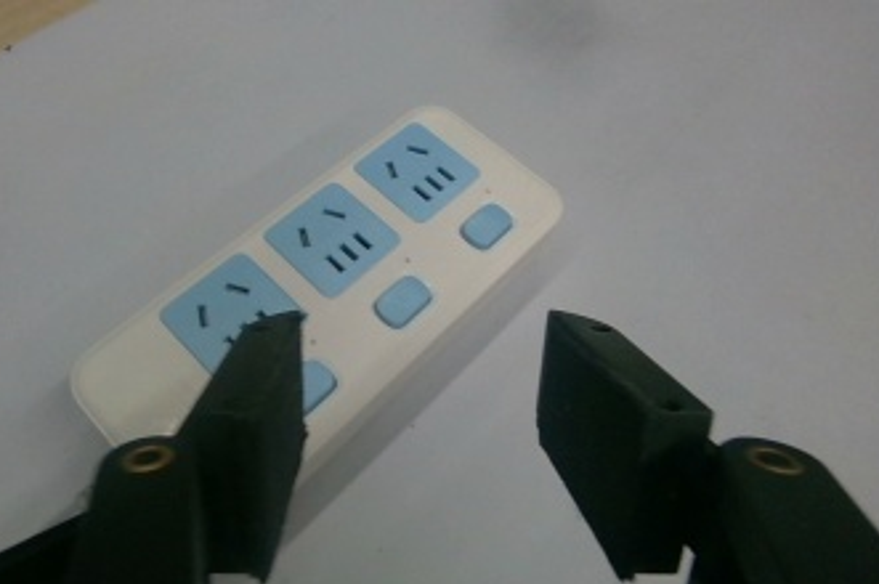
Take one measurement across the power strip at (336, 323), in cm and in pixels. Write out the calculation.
True size: about 7.1 cm
Edges: (261, 224), (390, 393)
Size in the image = sqrt((390 - 261)^2 + (393 - 224)^2) = 213 px
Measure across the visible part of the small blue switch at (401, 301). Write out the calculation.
True size: about 1.8 cm
Edges: (384, 320), (421, 282)
Size in the image = sqrt((421 - 384)^2 + (320 - 282)^2) = 53 px
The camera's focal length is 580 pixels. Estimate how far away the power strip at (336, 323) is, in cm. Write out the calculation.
Distance = focal length * true size / size in the image = 580 * 7.1 / 213 = 19.3 cm
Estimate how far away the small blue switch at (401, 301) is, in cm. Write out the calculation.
Distance = focal length * true size / size in the image = 580 * 1.8 / 53 = 19.7 cm
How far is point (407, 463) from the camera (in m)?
0.191
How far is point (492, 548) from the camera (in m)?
0.181
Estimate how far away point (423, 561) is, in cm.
17.8
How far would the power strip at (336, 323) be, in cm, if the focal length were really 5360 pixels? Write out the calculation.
Distance = focal length * true size / size in the image = 5360 * 7.1 / 213 = 178.7 cm
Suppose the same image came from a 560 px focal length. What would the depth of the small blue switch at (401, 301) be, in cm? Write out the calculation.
Distance = focal length * true size / size in the image = 560 * 1.8 / 53 = 19.0 cm
